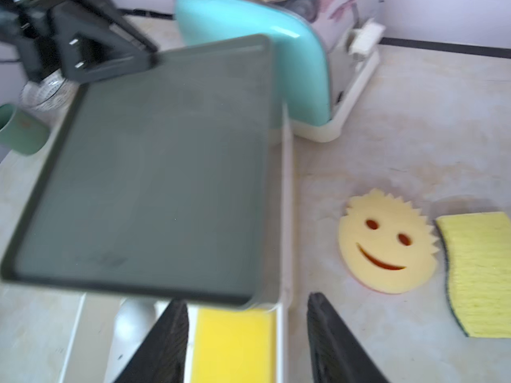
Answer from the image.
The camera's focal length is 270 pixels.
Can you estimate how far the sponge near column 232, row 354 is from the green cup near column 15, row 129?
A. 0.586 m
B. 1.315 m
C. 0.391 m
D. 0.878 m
A.
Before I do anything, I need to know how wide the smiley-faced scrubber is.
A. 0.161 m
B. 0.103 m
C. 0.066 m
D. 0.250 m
B.
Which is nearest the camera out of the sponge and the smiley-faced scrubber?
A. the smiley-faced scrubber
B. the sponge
B.
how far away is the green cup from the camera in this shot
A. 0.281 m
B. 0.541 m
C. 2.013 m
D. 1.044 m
B.
